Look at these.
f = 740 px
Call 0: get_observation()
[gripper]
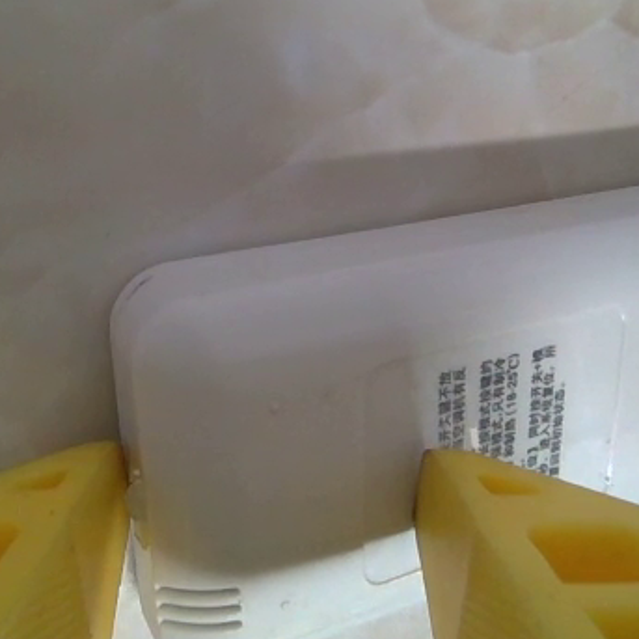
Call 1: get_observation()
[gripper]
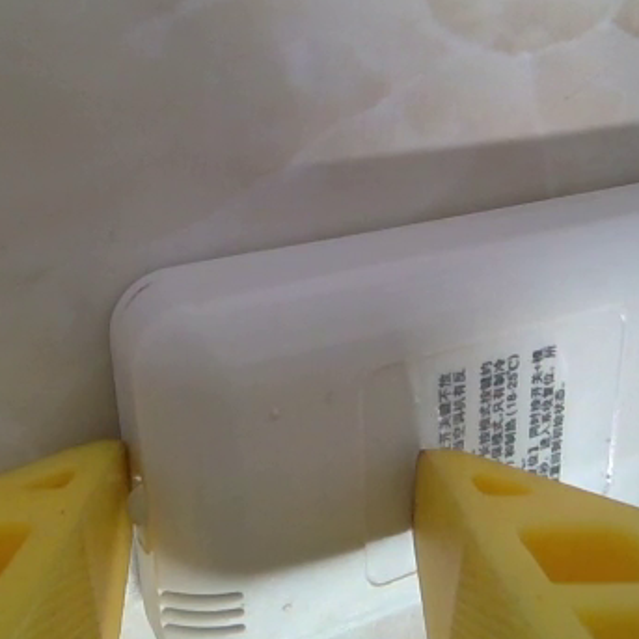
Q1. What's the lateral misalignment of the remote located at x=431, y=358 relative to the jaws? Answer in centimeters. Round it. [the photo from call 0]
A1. Best guess: 2 cm to the right.

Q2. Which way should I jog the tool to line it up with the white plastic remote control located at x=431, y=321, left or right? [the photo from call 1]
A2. Right, I think.

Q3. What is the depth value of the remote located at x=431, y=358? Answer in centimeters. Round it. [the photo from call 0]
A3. Around 9 cm.

